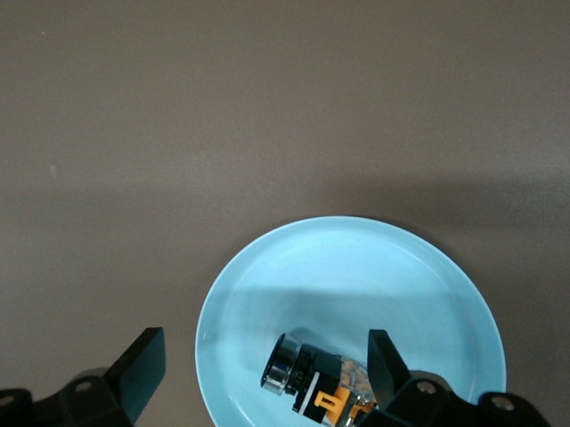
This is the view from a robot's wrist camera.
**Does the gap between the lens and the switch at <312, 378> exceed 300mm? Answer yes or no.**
no

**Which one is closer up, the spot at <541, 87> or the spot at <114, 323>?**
the spot at <541, 87>

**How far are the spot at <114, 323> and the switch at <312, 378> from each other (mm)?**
156mm

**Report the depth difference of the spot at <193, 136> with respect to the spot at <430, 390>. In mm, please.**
132mm

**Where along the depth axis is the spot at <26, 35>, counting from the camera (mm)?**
252mm

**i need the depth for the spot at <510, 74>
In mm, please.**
197mm

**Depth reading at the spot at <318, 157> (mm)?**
220mm

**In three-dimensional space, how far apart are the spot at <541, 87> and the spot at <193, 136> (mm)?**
213mm

